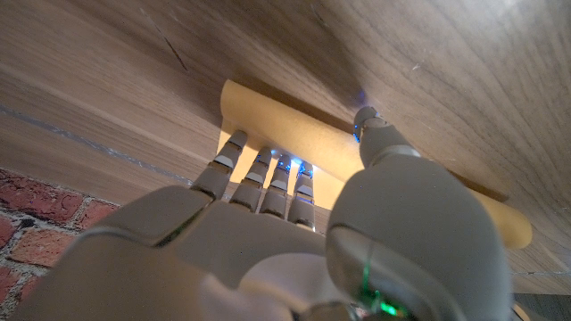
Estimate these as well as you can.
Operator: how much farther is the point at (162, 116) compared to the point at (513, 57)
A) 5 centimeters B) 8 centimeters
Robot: B
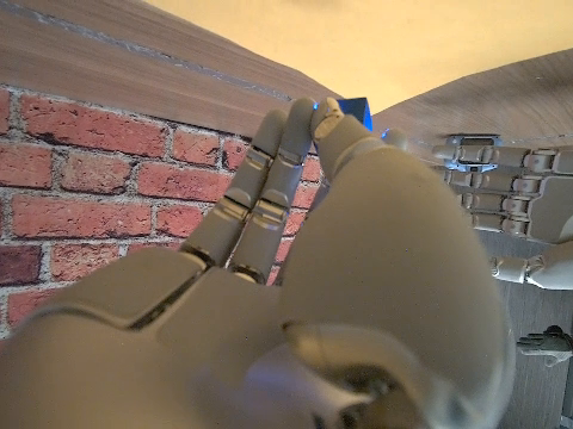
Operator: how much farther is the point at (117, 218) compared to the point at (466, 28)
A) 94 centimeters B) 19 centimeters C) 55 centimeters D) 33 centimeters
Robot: D
